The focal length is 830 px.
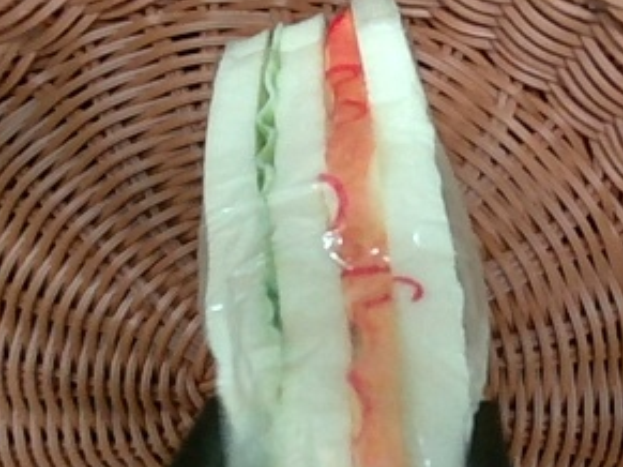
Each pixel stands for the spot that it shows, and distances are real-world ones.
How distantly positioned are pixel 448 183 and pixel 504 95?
6.8 cm

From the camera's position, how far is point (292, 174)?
0.512 ft

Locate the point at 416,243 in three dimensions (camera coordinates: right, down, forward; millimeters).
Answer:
(19, 2, 147)

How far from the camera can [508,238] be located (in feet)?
0.728

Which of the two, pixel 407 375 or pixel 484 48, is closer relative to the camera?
pixel 407 375

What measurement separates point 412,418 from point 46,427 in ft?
0.491

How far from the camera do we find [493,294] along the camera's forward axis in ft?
0.736

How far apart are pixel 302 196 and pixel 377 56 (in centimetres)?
3.3

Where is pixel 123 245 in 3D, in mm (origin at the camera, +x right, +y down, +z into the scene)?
(-52, 3, 241)

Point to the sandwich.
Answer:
(343, 358)

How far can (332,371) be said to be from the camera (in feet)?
0.462

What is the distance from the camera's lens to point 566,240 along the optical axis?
0.223 meters

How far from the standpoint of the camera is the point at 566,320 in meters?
0.226

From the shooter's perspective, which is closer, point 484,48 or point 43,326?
point 484,48

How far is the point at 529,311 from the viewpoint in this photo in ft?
0.736

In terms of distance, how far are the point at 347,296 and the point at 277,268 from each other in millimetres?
14

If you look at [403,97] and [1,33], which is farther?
[1,33]

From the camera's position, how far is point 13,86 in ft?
0.774
